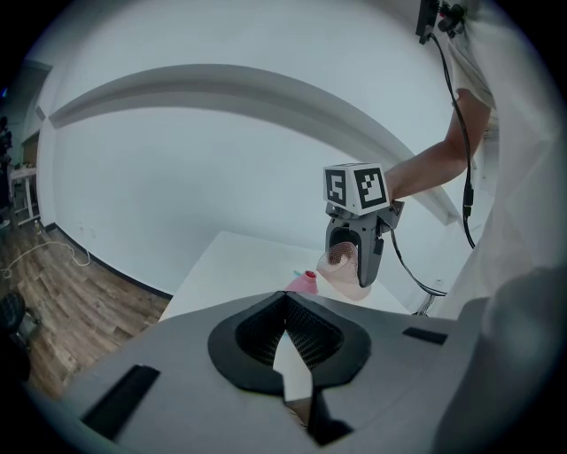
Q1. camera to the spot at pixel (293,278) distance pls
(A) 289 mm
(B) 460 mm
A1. (B)

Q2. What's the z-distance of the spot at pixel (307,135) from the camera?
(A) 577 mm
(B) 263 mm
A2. (A)

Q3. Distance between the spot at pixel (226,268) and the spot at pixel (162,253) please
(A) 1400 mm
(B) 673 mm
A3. (B)

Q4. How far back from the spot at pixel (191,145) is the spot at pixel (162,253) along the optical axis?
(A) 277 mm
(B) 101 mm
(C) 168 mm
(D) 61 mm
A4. (C)

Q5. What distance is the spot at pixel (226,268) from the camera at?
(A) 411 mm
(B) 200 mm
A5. (A)

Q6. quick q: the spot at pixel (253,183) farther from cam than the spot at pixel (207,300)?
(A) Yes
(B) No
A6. (A)

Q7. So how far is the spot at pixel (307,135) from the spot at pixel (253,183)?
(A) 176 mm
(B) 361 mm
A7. (B)

